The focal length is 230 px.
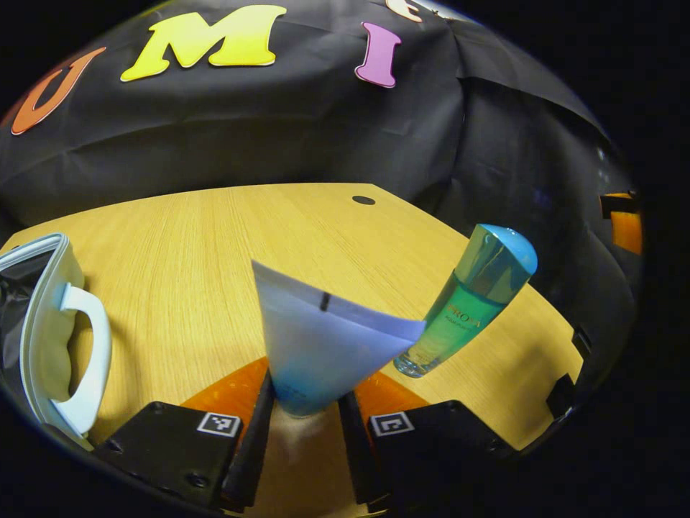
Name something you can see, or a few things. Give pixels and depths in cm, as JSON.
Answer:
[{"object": "tube", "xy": [322, 337], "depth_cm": 6.4}, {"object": "wooden bench", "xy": [196, 238], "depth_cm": 25.5}, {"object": "upright bottle", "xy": [470, 303], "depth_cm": 12.0}]

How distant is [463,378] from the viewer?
0.575ft

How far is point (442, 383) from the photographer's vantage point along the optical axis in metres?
0.169

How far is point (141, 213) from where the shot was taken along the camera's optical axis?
0.937ft

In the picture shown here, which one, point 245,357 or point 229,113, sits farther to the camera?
point 229,113

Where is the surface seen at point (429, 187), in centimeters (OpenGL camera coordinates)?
(27.4, 25.4, -66.6)

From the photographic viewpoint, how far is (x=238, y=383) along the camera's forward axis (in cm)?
9.6

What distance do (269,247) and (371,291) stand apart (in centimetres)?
13.6

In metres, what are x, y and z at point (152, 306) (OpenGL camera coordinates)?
(-0.172, -0.049, -0.150)

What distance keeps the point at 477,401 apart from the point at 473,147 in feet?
2.415

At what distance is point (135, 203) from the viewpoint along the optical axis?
0.314 metres

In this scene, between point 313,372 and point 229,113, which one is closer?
point 313,372

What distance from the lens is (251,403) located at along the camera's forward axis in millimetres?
80

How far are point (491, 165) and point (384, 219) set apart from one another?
527mm

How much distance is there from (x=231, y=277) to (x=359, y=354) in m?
0.188

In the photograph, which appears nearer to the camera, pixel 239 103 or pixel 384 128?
pixel 239 103

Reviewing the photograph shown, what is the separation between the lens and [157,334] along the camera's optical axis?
0.425 feet

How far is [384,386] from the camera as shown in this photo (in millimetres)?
103
